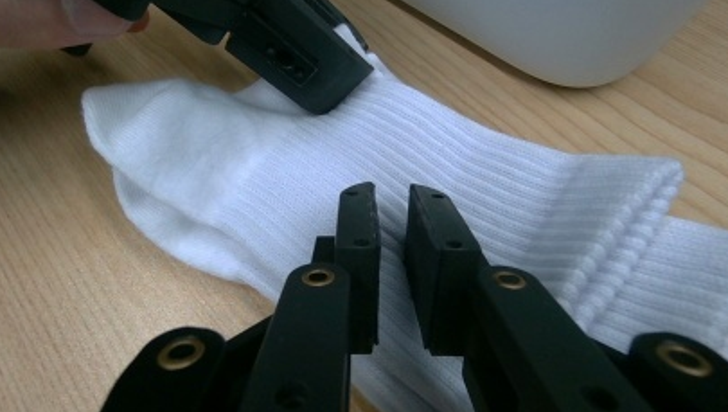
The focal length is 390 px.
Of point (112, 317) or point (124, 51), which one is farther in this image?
point (124, 51)

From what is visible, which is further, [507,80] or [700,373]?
[507,80]

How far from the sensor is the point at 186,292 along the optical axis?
113mm

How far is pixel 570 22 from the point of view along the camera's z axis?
0.120 metres

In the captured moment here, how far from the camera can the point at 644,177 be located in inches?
4.05

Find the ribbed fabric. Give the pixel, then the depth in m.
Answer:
(520, 206), 0.109 m

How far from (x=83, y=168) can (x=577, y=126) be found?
173 millimetres

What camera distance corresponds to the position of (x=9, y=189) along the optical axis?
128mm

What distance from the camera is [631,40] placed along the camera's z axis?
12.2 cm

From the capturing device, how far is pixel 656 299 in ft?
0.307

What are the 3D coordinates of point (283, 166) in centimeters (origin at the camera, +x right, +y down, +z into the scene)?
(-2.4, -1.2, 11.4)

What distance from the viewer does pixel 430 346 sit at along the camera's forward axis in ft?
0.257

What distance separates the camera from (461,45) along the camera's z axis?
15.7 centimetres

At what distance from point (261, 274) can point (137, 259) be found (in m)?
0.047

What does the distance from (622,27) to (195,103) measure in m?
0.134

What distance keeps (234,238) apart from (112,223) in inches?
2.04

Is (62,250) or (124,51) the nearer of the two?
(62,250)

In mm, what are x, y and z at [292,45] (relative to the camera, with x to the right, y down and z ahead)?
(-21, -47, 114)
